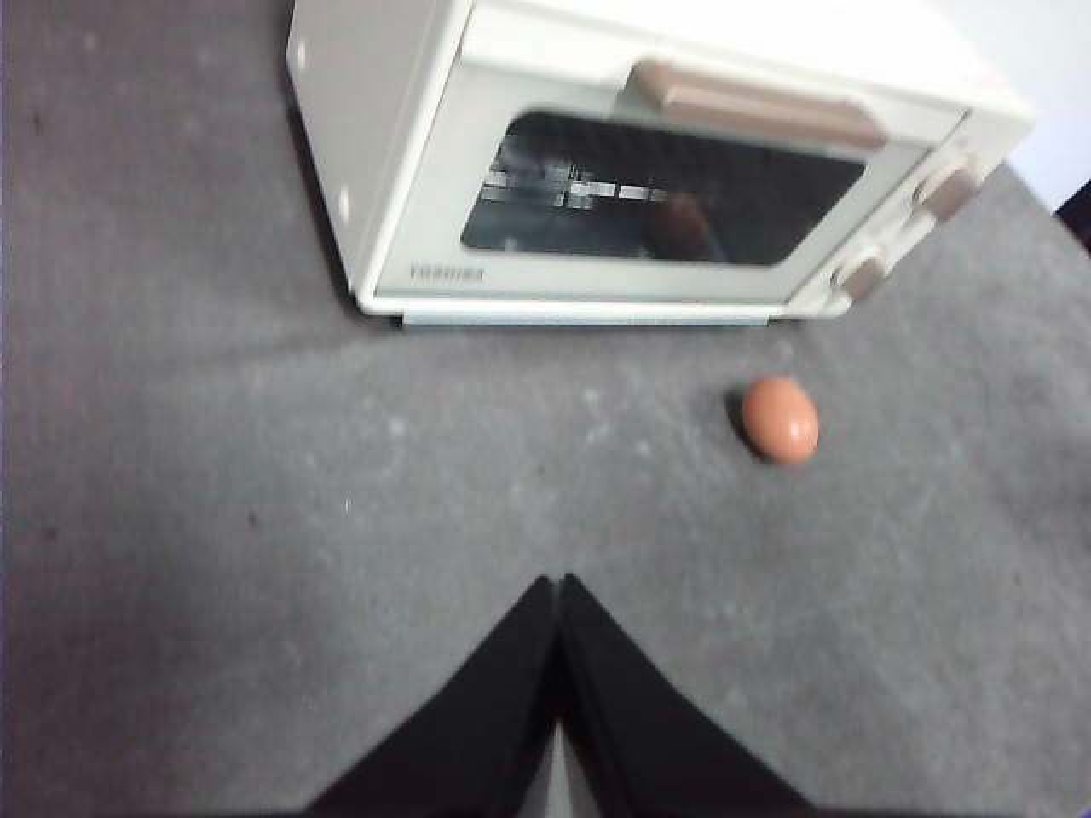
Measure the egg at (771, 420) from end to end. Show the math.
Physical size ~ 4.7 cm
Edges: (742, 420), (817, 420)
Apparent size = 817 - 742 = 75 px
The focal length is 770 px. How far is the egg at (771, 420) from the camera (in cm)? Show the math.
Depth = focal length * physical size / apparent size = 770 * 4.7 / 75 = 48.3 cm
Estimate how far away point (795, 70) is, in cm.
34.7
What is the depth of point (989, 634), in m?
0.487
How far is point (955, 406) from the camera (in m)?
0.624
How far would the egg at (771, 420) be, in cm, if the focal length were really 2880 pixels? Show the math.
Depth = focal length * physical size / apparent size = 2880 * 4.7 / 75 = 180.5 cm
